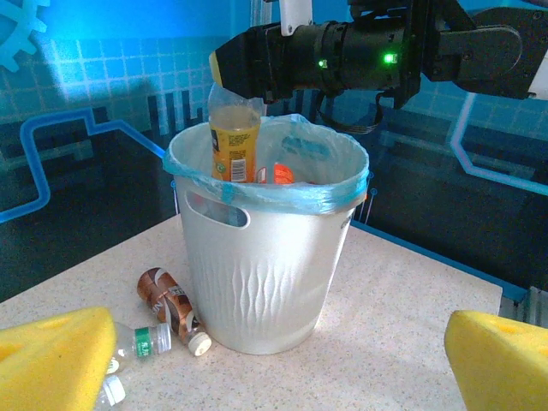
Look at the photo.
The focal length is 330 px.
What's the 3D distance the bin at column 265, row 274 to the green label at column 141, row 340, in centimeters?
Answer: about 21.5 cm
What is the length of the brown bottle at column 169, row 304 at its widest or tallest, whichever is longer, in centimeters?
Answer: about 16.9 cm
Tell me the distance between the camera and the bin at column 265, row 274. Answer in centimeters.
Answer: about 41.4 cm
